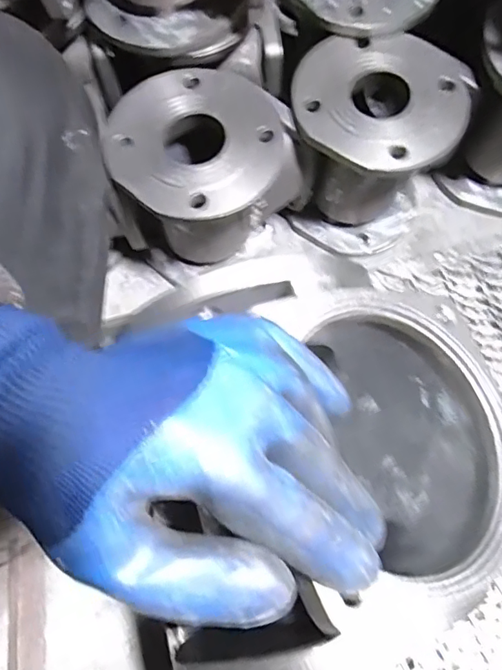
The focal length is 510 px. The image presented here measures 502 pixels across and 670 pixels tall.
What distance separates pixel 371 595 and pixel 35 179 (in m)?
0.36

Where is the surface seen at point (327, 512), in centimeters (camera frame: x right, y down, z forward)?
(2.7, 6.2, 18.1)

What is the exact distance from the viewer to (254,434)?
169mm

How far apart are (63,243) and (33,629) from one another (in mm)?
446

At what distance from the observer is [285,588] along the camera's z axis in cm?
17.0

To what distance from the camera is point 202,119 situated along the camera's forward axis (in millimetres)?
544

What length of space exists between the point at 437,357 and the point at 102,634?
0.49 meters

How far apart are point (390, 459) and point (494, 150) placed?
0.48m

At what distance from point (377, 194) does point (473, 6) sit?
215 mm

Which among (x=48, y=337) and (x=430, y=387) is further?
(x=430, y=387)

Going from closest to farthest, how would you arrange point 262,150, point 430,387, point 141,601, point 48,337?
point 141,601, point 48,337, point 430,387, point 262,150

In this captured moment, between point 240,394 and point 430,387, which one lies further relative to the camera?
point 430,387

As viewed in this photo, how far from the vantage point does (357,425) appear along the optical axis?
0.35m

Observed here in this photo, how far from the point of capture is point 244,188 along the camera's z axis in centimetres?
50.4

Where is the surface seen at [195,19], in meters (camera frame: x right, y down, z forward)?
(-0.058, -0.331, 0.540)

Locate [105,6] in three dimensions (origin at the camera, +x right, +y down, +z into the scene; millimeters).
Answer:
(-154, -346, 543)

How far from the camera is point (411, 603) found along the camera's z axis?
0.39 metres

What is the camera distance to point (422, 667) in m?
0.38

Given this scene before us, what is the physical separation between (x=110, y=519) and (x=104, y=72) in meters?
0.59

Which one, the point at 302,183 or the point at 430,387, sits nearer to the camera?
the point at 430,387

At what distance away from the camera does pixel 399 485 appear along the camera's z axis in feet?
1.08

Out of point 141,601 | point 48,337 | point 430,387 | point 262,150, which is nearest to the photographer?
point 141,601

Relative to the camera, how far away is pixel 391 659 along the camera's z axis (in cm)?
37.8
